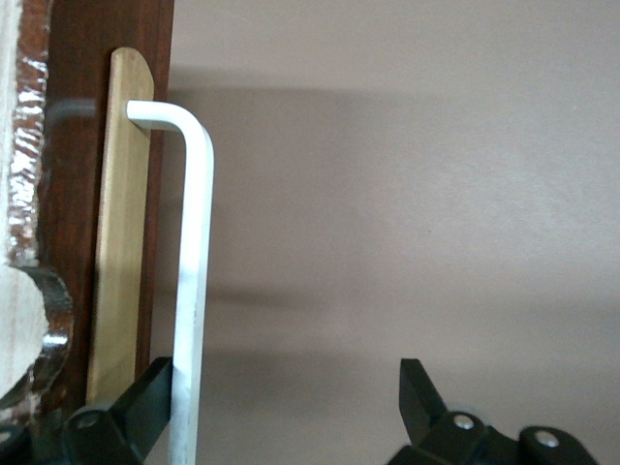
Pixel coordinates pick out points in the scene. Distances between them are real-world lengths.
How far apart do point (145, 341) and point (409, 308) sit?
0.18 metres

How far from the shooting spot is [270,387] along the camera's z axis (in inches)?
11.16

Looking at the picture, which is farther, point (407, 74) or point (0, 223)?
point (407, 74)

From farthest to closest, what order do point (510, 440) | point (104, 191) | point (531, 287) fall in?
point (531, 287) > point (104, 191) > point (510, 440)

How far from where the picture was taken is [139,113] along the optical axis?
0.14 metres

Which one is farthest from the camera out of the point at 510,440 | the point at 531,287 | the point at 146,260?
the point at 531,287

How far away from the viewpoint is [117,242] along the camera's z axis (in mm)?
140

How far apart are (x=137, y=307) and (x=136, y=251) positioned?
0.075 feet

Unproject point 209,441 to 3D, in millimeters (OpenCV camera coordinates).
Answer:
(-79, 157, 286)

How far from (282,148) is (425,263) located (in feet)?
0.45

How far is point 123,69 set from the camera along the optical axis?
0.14 meters

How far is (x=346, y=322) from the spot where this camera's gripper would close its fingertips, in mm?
121

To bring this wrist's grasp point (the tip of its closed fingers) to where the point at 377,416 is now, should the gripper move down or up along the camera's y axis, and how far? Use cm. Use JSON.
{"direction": "down", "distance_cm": 7.0}

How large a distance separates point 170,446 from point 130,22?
0.535 ft

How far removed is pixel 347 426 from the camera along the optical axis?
0.28 metres

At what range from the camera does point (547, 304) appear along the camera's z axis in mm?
266

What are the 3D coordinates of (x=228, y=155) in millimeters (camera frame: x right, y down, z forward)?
(-66, -63, 293)

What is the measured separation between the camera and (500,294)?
270 mm

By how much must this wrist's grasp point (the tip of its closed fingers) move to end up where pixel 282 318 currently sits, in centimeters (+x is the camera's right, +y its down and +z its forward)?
(-1.3, -0.1, 12.0)

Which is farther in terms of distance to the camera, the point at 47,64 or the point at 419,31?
the point at 419,31

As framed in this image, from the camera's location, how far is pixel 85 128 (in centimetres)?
12.7

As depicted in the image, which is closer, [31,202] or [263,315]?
[31,202]

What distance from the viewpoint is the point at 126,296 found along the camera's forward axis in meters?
0.14

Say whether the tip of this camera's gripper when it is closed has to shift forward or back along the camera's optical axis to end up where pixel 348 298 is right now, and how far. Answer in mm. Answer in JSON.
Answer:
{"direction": "forward", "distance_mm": 116}

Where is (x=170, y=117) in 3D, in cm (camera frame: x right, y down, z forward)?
(-5.3, -4.4, 13.9)

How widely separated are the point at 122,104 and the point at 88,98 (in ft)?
0.04

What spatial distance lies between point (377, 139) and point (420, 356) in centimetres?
16.3
